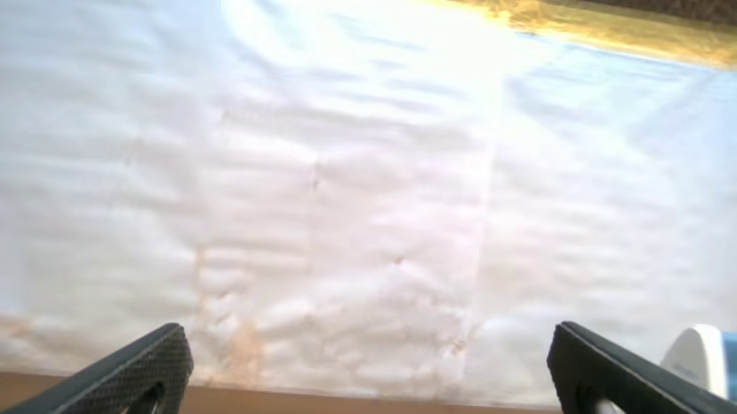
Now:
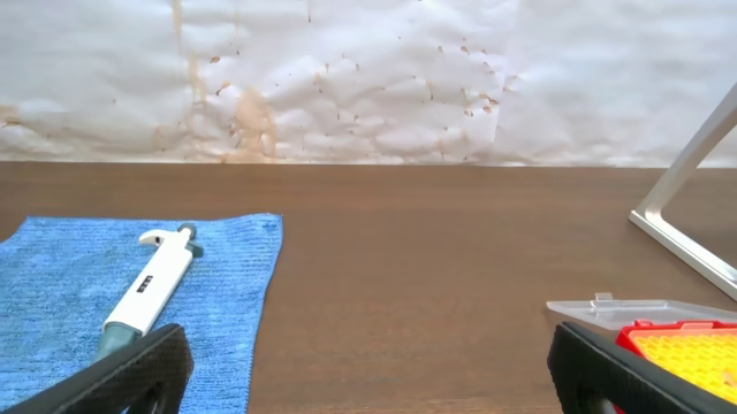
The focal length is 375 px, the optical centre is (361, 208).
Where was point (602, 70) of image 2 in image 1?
[551, 324]
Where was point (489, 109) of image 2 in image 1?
[457, 352]
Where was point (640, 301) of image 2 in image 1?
out of view
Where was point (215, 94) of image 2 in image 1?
[215, 324]
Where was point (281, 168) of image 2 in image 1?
[262, 397]
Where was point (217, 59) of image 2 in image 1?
[224, 295]
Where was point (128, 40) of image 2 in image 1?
[150, 276]
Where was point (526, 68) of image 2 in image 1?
[487, 319]
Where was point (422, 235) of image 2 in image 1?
out of view
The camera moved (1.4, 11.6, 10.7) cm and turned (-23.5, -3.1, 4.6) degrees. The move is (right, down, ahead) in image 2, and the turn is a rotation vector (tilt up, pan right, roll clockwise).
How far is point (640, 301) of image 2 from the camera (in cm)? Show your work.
Match in image 1: out of view, so can't triangulate
Estimated depth ≈ 35.8 cm
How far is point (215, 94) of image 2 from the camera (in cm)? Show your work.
Match in image 1: (215, 324)
Lens distortion: small
Corrected for the turn = (215, 324) rotated by (23.5, 3.1, -4.6) degrees = (247, 176)
Shift in y = 176 − 94 = 82 px
Pixels from centre = 176 − 208 = -32 px
Depth = (focal length × move down − pixels from centre × move ahead) ÷ shift = (375 × 11.6 − (-32) × 10.7) ÷ 82 = (4350 − (-342.4)) ÷ 82 = 4692.4 ÷ 82 = 57.2 cm
